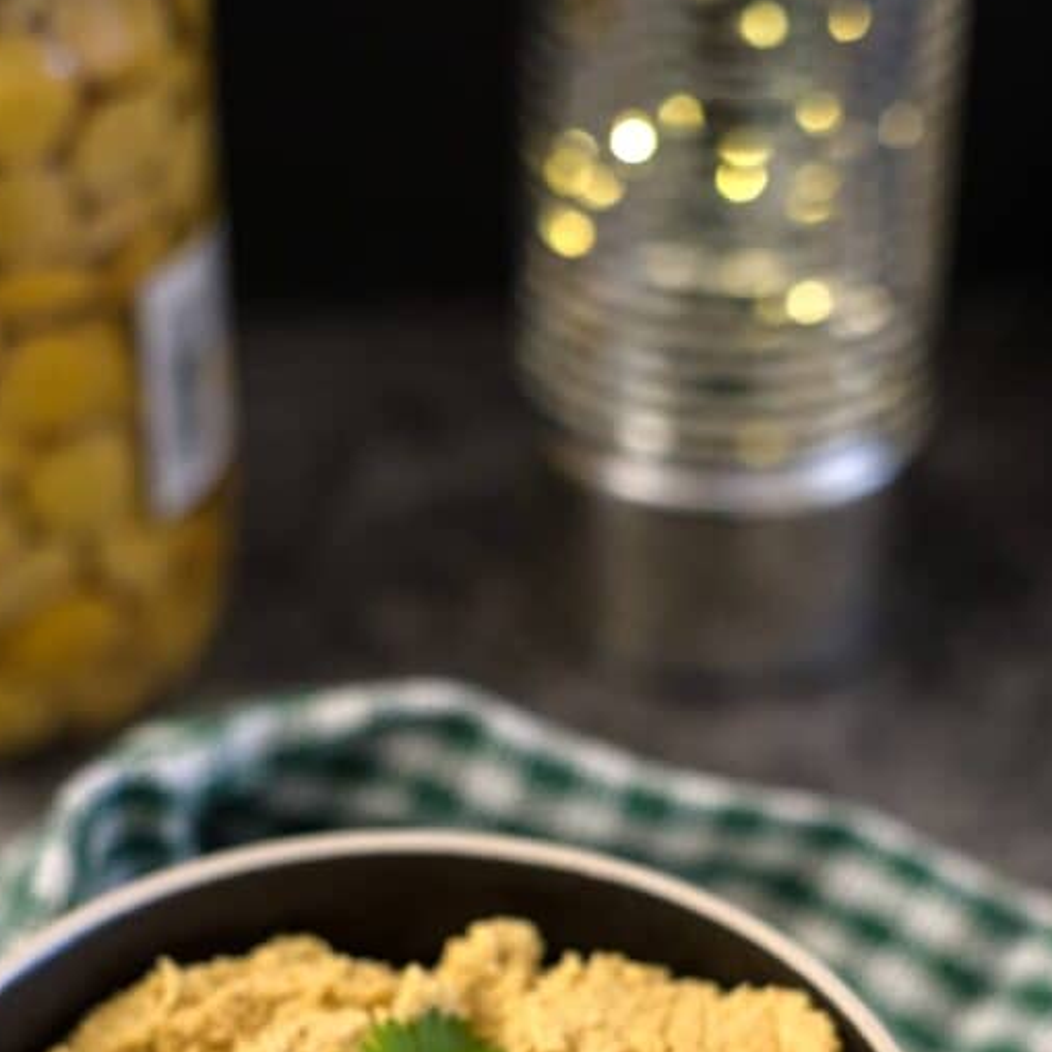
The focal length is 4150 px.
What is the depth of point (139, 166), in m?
0.671
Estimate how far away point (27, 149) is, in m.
0.651
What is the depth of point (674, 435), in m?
0.739
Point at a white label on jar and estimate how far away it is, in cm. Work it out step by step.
Pixel: (187, 375)
Endpoints: (182, 513), (201, 234)
Size in pixels = √((201 - 182)² + (513 - 234)²) = 280 px
Actual size ≈ 4.7 cm
Distance = focal length · actual size / size in pixels = 4150 · 4.7 / 280 = 69.7 cm
